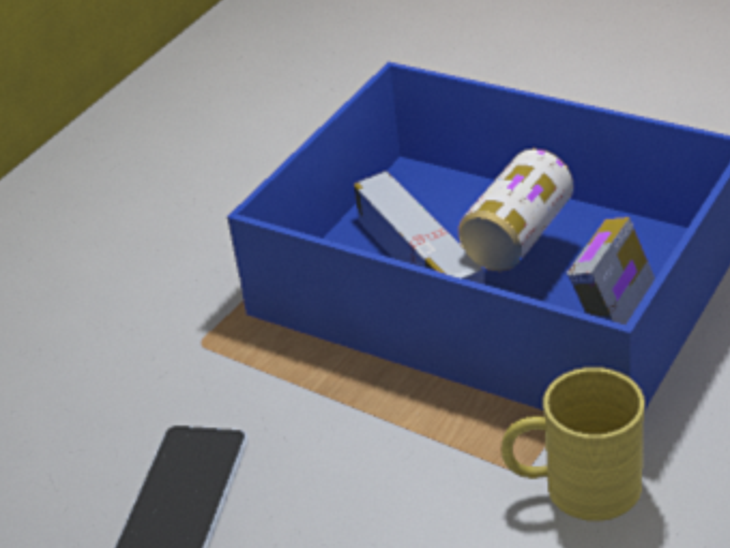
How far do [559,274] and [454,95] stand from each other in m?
0.230

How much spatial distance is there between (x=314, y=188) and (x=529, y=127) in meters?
0.230

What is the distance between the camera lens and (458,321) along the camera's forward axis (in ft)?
4.053

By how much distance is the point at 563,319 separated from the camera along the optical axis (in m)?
1.166

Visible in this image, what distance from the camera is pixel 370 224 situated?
1.457m

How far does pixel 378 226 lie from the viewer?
143.5 centimetres

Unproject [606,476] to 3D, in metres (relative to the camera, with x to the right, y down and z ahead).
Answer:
(0.190, 0.158, 1.111)

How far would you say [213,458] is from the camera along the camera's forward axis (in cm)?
123.3

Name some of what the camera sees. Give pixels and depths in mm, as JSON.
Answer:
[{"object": "mug", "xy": [587, 463], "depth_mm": 1103}, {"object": "can", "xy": [516, 211], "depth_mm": 1297}, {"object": "phone", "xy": [181, 501], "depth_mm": 1198}]

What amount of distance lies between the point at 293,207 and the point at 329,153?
0.246ft

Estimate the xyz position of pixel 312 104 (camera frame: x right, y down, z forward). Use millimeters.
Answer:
(-62, -202, 1686)

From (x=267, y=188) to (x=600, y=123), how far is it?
0.337 m

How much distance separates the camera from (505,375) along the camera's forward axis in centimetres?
124.5

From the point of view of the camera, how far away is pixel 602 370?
3.744ft

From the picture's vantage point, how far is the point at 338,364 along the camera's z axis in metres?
1.322
